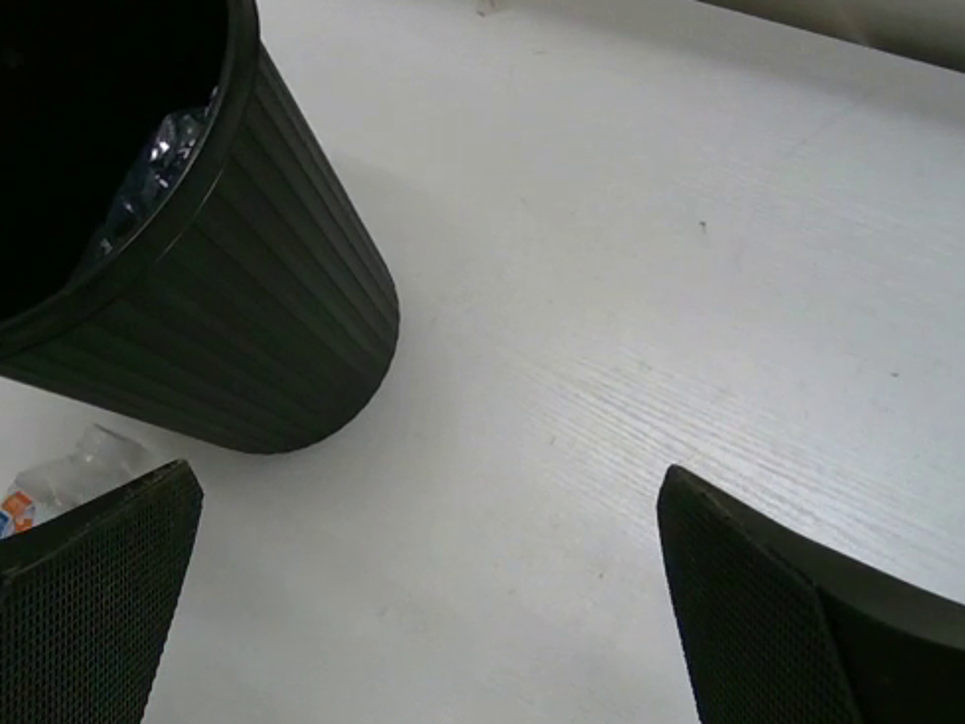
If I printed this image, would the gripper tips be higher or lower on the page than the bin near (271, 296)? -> lower
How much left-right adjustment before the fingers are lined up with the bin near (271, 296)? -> 3.4 inches to the left
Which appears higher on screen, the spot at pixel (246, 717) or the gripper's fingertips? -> the gripper's fingertips
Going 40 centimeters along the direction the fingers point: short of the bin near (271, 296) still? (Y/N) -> N
